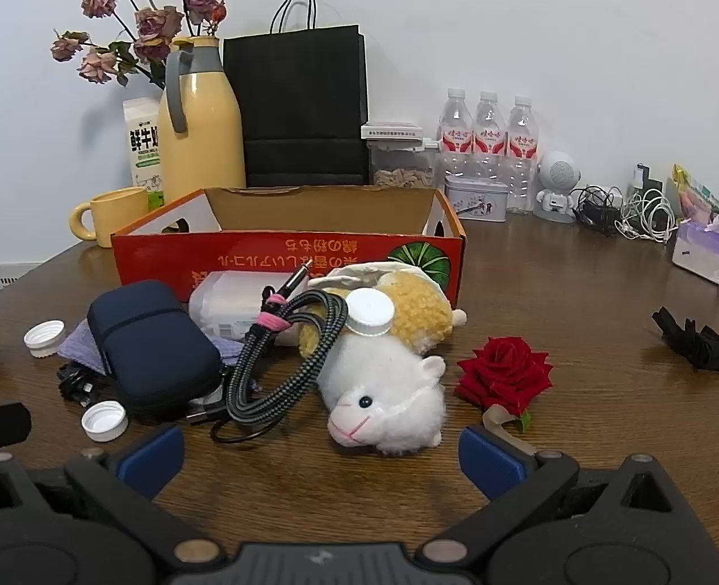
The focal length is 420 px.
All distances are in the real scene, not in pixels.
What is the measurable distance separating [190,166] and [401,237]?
15.84 inches

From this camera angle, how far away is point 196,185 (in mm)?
594

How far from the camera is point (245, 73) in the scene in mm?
661

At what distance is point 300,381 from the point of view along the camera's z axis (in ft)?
0.652

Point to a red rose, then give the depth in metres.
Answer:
[503,375], 0.237 metres

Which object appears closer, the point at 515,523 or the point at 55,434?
the point at 515,523

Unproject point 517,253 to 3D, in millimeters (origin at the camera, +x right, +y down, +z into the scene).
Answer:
(209, -53, 531)

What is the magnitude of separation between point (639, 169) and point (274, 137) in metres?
0.720

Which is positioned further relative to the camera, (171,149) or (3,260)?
(3,260)

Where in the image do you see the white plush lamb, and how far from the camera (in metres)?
(382, 394), 0.201 metres

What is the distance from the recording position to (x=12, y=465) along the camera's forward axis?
0.200 feet

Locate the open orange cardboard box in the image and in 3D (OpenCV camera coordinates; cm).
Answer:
[288, 246], at (-5.8, -3.8, 34.6)

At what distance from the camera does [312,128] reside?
26.79 inches

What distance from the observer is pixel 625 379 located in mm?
276

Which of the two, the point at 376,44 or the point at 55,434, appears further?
the point at 376,44

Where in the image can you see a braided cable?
(283, 365)

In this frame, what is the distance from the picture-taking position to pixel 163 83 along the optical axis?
26.00 inches

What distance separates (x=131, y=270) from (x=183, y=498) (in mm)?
265

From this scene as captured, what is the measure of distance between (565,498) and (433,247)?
0.273 m

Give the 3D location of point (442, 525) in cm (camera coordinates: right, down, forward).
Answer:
(4.1, 10.7, 17.3)

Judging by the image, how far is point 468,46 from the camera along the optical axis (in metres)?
0.686

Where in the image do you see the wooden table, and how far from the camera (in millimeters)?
(577, 315), 374 millimeters
